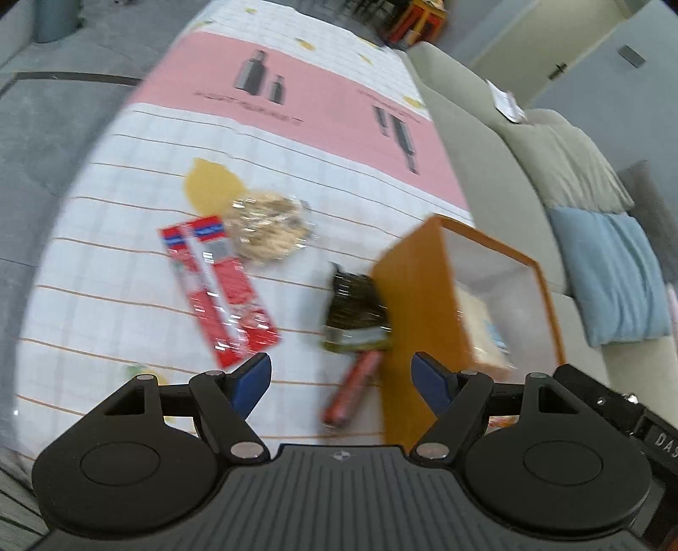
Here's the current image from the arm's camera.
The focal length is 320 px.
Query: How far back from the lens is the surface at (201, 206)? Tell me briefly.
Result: I'd estimate 28.6 cm.
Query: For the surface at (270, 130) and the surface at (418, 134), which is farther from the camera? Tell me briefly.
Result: The more distant is the surface at (418, 134).
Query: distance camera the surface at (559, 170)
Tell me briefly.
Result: It's about 81.3 cm away.
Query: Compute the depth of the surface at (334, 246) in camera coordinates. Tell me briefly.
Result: Maybe 35.2 cm.
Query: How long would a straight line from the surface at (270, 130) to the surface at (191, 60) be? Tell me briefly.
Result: Roughly 21.7 cm in a straight line.
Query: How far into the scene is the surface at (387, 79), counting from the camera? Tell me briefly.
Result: The surface at (387, 79) sits about 68.6 cm away.
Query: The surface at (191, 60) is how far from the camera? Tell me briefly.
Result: Close to 37.6 cm.
